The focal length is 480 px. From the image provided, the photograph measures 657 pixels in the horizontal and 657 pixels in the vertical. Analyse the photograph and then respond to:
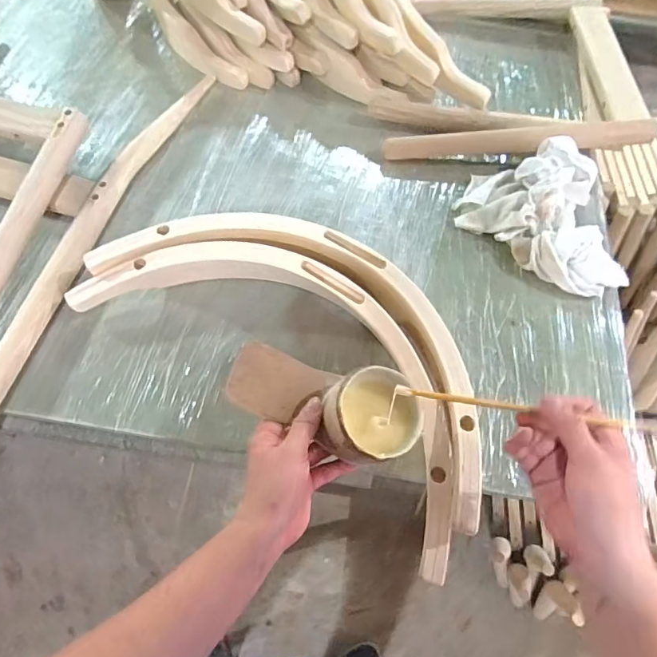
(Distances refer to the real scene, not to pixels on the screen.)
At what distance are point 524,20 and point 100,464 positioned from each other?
1467 millimetres

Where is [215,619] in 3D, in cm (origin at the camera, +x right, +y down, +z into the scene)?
(-7.9, 20.5, 33.7)

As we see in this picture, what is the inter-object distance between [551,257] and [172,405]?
0.529 meters

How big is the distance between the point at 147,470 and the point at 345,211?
3.126 feet

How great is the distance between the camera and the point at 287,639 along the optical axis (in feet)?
3.761

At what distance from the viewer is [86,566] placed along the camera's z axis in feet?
3.842

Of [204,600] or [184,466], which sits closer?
[204,600]

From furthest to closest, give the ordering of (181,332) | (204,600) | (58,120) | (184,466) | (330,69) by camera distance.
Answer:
1. (184,466)
2. (330,69)
3. (58,120)
4. (181,332)
5. (204,600)

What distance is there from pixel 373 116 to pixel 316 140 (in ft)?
0.339

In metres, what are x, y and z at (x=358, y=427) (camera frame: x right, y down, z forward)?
(0.026, 0.088, 0.423)

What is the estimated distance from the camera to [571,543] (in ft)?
1.096

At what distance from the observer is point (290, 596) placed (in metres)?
1.189

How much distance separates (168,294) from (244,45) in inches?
18.50

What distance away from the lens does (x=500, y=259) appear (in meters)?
0.686

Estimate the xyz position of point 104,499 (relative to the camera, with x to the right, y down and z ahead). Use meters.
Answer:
(-0.605, 0.461, 1.289)

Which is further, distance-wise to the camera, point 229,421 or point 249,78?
point 249,78

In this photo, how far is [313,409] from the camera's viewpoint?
1.387 ft

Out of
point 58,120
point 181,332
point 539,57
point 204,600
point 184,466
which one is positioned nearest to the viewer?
point 204,600

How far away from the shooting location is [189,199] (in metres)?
0.725

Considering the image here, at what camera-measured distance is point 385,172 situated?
755 mm

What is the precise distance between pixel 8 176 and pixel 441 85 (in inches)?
27.54

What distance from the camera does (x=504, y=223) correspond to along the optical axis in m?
0.686

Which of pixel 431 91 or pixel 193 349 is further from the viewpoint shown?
pixel 431 91
